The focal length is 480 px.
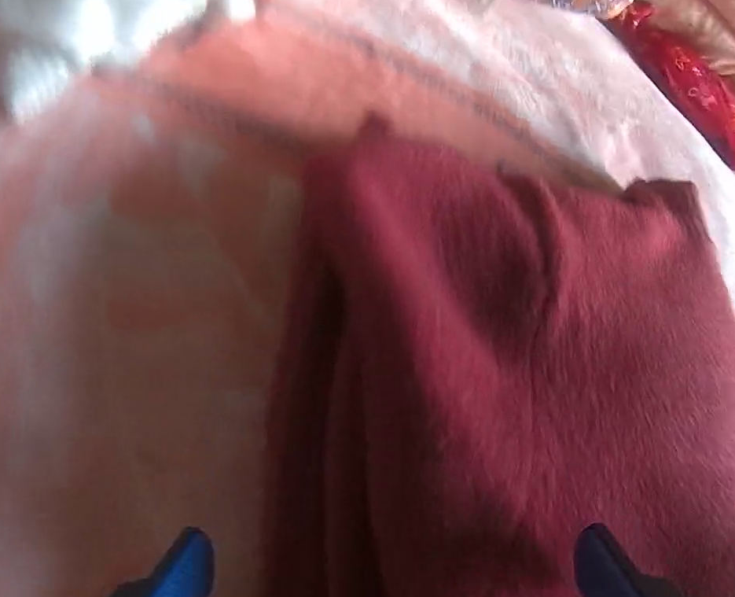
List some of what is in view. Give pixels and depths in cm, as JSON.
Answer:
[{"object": "dark red knitted sweater", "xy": [512, 371], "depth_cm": 14.4}, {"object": "pink blanket", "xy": [1, 332], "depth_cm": 13.4}]

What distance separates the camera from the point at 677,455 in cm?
14.2

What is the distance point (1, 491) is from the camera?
11.2cm

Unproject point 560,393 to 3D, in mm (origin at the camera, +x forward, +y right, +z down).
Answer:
(144, 62, 29)

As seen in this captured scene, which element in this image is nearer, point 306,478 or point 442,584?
point 442,584

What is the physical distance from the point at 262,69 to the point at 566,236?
16.8 centimetres

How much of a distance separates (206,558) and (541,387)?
11.0 centimetres

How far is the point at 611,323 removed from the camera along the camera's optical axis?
0.166 m

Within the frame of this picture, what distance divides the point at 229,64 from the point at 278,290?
133mm

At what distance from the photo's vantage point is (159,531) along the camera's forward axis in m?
0.126

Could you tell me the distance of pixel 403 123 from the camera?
240mm

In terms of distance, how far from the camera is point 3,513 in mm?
109

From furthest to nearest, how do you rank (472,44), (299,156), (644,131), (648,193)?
1. (644,131)
2. (472,44)
3. (648,193)
4. (299,156)

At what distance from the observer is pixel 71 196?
6.52 inches

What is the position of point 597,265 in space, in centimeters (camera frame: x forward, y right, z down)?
(18.0, 9.2, -1.6)

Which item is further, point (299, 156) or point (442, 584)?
point (299, 156)

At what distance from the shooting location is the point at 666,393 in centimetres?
15.5

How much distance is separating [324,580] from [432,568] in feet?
0.154
